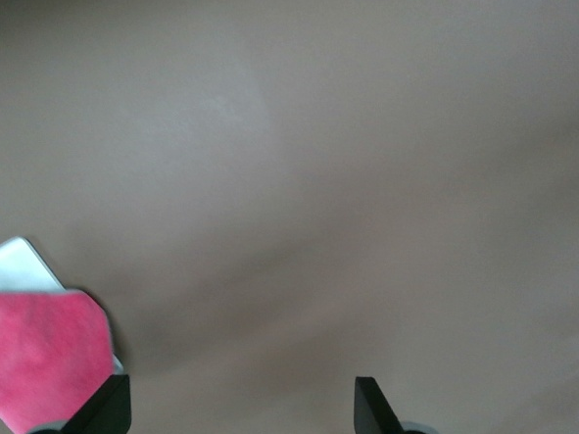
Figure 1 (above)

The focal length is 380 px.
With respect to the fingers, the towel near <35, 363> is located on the left.
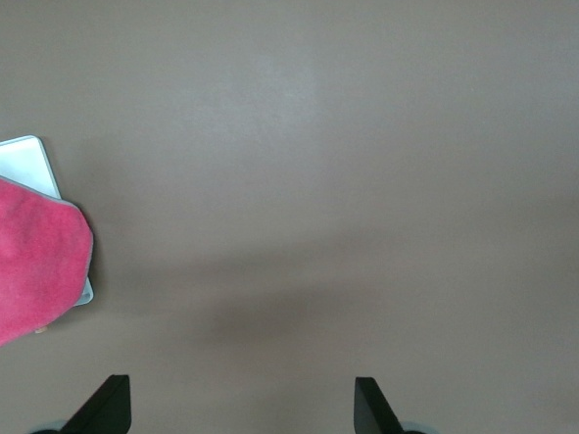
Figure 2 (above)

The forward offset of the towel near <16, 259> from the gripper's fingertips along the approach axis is 28 centimetres.
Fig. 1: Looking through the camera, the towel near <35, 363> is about 44 centimetres away.
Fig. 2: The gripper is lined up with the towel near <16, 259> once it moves 29 centimetres to the left and 1 centimetre up.
